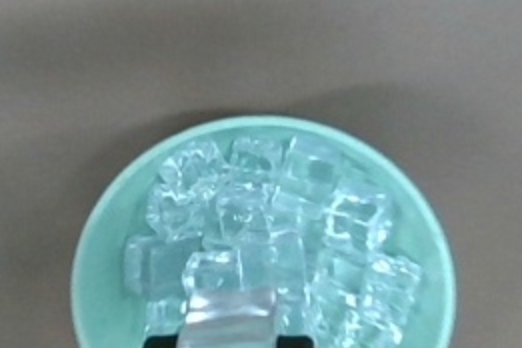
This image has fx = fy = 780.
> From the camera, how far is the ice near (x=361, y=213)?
Around 0.289 m.
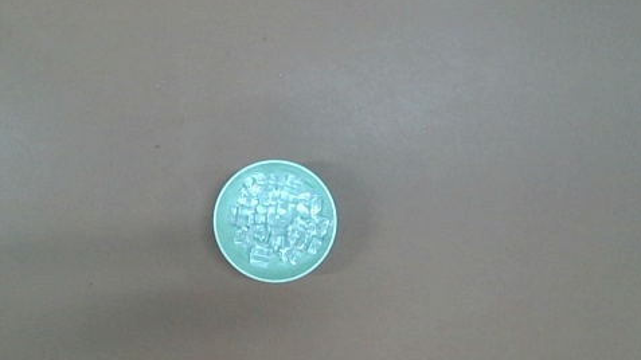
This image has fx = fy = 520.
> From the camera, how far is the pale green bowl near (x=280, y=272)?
Around 0.590 m.
